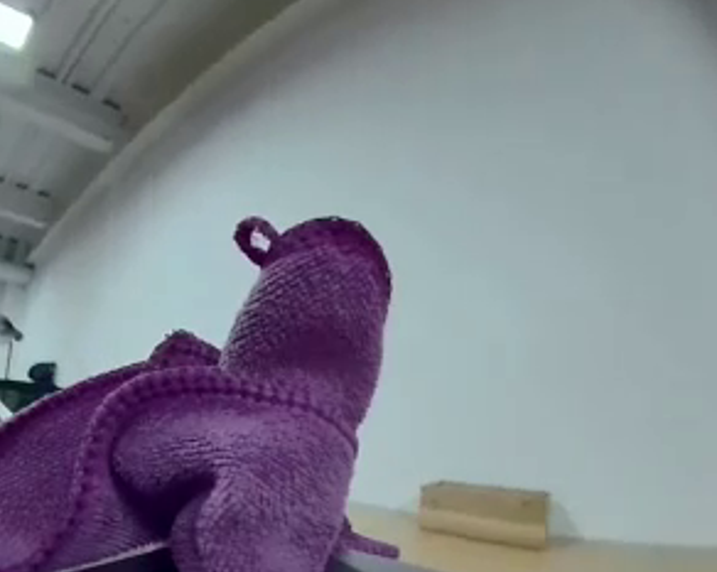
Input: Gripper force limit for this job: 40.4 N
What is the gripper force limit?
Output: 40.4 N
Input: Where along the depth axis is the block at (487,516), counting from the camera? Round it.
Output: 0.53m
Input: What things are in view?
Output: Purple cloth, brown block-like object, table, wall, ceiling light
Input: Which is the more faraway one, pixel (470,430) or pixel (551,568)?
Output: pixel (470,430)
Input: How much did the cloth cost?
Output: I can't tell the cloth's price from the photo.
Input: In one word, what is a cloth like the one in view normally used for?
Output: Cleaning
